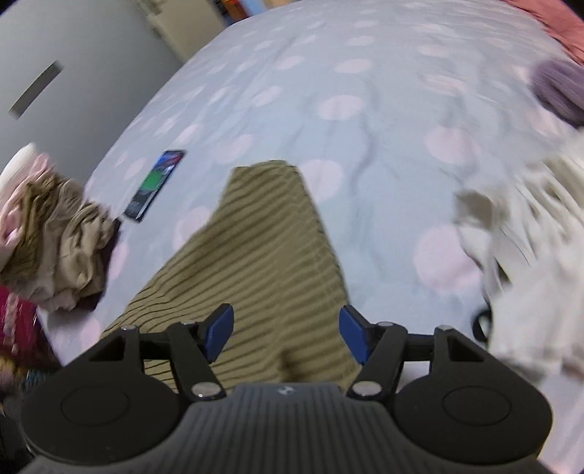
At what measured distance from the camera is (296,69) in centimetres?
52.7

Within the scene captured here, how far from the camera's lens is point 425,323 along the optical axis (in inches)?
8.59

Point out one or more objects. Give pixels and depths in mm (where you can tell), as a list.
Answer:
- purple blanket (558, 91)
- crumpled white garment (540, 255)
- striped garment (255, 255): 294 mm

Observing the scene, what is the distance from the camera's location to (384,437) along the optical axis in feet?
0.13

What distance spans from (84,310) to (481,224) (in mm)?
659

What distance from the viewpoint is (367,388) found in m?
0.06

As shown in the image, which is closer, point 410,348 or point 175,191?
point 410,348

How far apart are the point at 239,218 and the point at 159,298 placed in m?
0.15

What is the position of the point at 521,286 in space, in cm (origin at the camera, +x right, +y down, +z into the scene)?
(18.0, 3.2, 15.3)

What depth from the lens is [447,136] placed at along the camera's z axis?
0.29 meters

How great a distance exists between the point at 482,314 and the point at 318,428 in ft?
0.72

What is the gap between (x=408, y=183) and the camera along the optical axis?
0.29 m

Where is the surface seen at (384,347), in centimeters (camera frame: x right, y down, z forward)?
(2.9, 3.1, 7.6)

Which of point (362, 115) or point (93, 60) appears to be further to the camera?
point (93, 60)

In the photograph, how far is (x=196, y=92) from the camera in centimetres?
71.5

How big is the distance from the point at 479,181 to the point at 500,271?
0.12 m

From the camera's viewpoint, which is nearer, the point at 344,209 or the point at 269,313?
the point at 269,313

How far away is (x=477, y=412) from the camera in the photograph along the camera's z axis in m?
0.04
